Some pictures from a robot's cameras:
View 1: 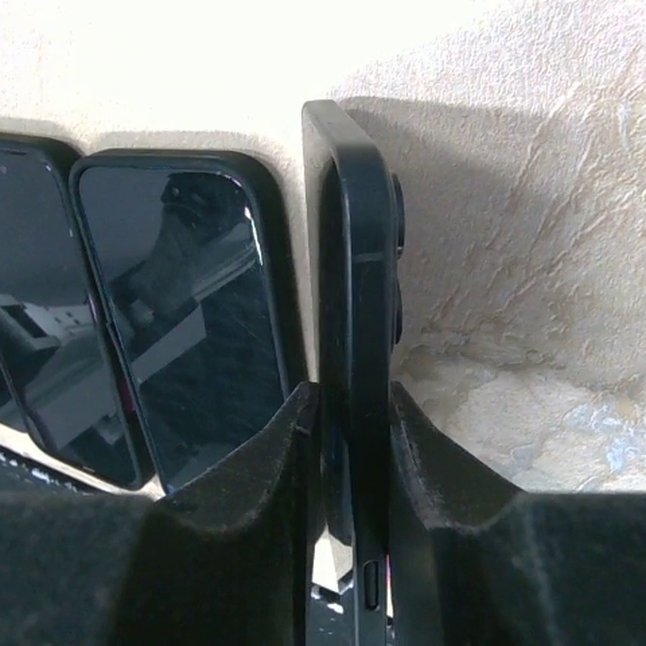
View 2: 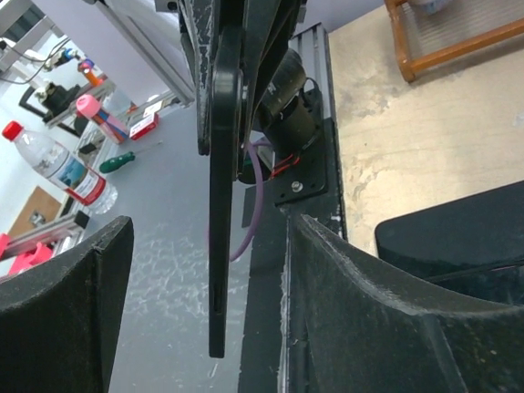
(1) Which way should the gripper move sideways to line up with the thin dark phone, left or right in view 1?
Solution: left
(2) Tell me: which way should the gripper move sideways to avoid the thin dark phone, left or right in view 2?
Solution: left
